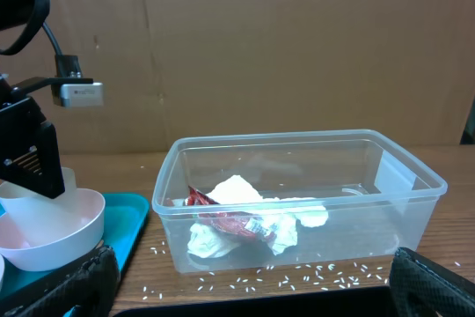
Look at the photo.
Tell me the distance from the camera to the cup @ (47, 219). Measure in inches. 12.7
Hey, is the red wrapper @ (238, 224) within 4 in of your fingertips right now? No.
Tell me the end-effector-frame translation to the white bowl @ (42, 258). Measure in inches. left: 8.8, then down: 5.9, then forward: 6.1
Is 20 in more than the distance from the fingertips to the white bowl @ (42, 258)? Yes.
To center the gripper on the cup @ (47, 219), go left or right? left
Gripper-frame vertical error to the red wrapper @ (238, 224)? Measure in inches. down: 4.5
